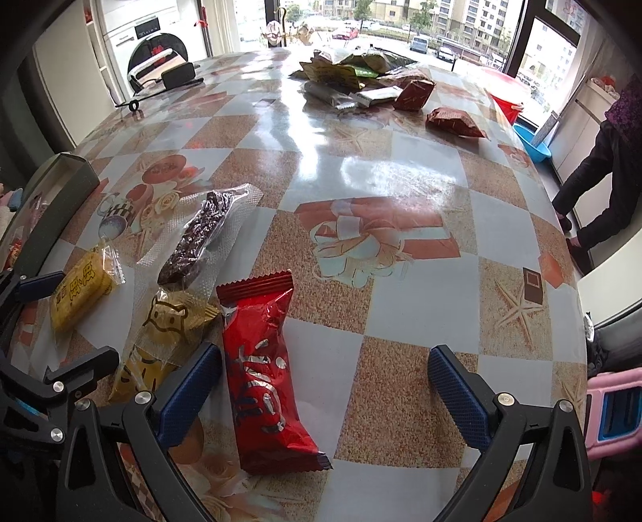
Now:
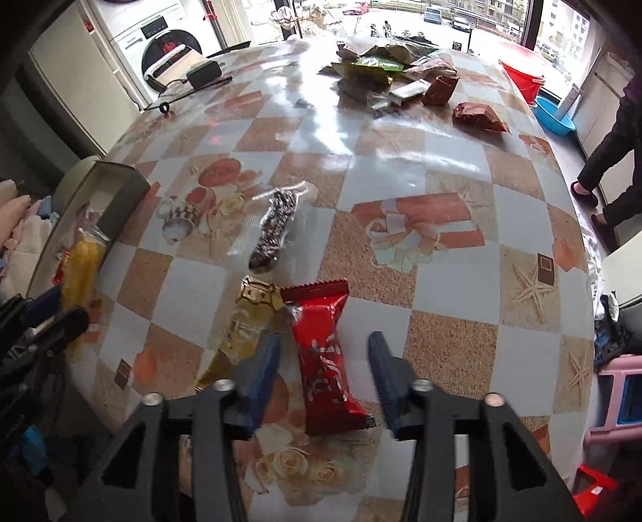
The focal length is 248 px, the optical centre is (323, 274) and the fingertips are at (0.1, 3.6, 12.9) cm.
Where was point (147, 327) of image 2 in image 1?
[70, 335]
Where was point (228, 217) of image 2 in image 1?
[161, 215]
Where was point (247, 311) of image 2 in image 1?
[152, 338]
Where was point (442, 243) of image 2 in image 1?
[406, 252]
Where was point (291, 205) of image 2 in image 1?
[223, 209]
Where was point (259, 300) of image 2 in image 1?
[166, 325]
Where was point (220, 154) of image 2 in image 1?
[170, 151]
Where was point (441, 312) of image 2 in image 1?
[404, 340]
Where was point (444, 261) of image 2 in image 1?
[409, 274]
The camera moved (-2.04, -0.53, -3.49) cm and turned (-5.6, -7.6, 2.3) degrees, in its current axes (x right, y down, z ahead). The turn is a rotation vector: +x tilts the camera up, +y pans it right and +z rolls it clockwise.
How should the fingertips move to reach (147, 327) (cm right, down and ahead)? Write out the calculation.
Match in image 1: (70, 335)
Lens distortion: too large to triangulate
Depth by eye: about 16.9 cm
Right of the camera: about -15.0 cm
Down from the camera: about 4.5 cm
From the fingertips = (right, down, depth) - fingertips = (-15.0, 4.5, 16.9) - (0.1, 3.6, 12.9) = (-15.1, 0.9, 4.0) cm
Would the fingertips close on that exact spot? no
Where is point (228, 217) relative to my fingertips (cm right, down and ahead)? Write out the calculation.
Match in image 1: (161, 215)
Lens distortion: too large to triangulate
Depth by eye: about 19.5 cm
Right of the camera: about -8.0 cm
Down from the camera: about -4.9 cm
From the fingertips = (right, down, depth) - fingertips = (-8.0, -4.9, 19.5) - (0.1, 3.6, 12.9) = (-8.1, -8.5, 6.6) cm
Would the fingertips close on that exact spot? no
